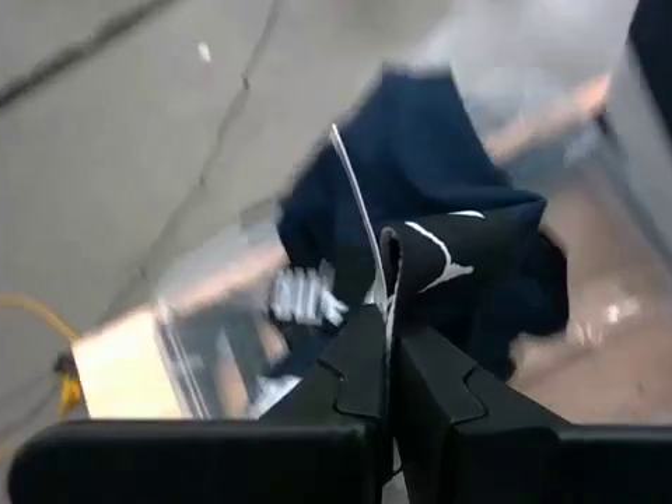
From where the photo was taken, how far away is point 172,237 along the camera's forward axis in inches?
54.17

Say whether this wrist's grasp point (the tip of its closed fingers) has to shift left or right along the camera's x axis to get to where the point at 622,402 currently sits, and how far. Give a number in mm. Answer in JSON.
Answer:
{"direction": "right", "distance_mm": 197}

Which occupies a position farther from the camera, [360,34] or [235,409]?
[360,34]

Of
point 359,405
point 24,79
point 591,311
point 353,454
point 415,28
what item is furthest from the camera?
point 24,79

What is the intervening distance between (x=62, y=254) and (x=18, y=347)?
0.327 metres

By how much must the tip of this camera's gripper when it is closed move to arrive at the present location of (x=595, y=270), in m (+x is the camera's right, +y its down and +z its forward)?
(0.187, -0.006, 0.232)

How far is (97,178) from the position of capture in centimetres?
148.7

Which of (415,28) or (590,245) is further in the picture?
(415,28)

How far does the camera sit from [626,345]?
0.329 meters

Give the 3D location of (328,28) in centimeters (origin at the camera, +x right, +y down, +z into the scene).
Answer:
(-2.3, -67.4, 136.9)

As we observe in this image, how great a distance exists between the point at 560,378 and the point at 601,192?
0.480 ft

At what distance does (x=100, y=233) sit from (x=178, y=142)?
0.383m

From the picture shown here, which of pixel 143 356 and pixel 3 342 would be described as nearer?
pixel 143 356

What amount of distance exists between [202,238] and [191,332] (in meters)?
0.998

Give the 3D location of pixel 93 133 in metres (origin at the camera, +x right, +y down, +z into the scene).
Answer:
(-0.816, -0.397, 1.524)

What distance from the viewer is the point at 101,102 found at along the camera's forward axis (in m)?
1.541

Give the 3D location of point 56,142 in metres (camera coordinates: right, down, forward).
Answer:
(-0.958, -0.377, 1.556)

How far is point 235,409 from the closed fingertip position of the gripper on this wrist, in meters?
0.312

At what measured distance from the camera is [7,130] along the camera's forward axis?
161.8 centimetres

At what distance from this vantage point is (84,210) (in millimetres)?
1476

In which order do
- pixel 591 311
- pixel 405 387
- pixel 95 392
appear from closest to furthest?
pixel 405 387
pixel 591 311
pixel 95 392

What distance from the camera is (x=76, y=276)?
4.711ft

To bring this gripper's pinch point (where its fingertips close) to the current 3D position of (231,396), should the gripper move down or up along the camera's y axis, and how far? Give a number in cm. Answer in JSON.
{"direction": "down", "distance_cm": 10.4}

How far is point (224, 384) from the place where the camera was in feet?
1.277

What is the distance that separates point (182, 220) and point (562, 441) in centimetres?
143.3

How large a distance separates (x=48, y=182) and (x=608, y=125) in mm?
1683

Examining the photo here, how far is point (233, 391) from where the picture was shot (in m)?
0.386
